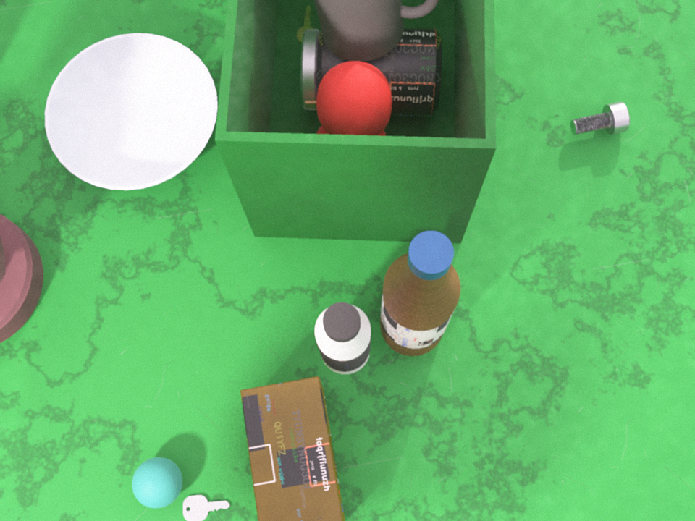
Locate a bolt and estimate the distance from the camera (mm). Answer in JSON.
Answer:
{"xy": [607, 120], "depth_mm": 798}

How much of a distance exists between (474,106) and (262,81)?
0.215m

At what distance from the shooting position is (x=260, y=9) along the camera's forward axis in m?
0.736

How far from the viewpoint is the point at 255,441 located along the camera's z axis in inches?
26.18

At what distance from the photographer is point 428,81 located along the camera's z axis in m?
0.753

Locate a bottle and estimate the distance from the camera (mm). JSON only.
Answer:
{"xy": [343, 338], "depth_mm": 637}

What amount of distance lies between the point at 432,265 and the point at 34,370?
1.388ft

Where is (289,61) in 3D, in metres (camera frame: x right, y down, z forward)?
(-0.060, -0.206, 0.844)

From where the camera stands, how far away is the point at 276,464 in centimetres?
65.9

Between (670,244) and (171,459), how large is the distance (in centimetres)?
50.9

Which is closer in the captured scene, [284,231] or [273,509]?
[273,509]

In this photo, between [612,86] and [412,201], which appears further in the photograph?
[612,86]

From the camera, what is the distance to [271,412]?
0.671 meters

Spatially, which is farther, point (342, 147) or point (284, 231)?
point (284, 231)

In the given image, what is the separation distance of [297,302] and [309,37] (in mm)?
250

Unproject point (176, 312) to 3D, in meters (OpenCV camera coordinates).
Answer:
(-0.162, 0.050, 0.773)

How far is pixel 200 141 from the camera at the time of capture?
798 millimetres

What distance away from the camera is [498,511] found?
717mm

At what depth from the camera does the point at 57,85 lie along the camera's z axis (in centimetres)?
79.8
